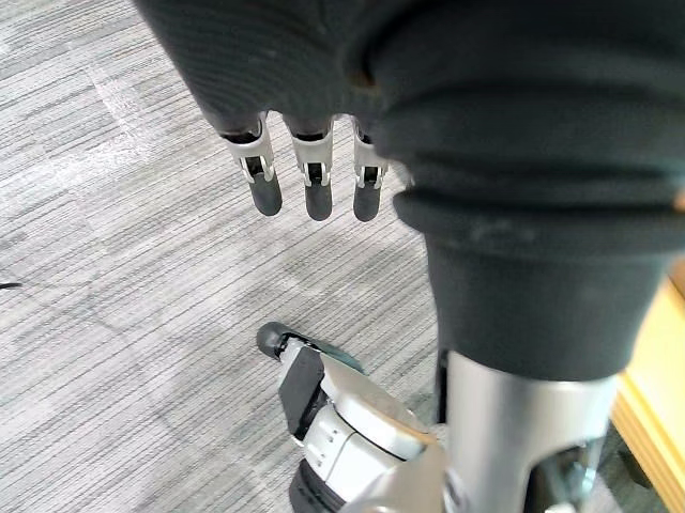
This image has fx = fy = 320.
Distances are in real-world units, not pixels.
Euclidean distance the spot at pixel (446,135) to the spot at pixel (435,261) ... 0.028m
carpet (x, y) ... (119,268)
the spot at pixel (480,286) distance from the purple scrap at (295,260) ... not in frame
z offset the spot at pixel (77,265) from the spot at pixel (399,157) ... 0.452m
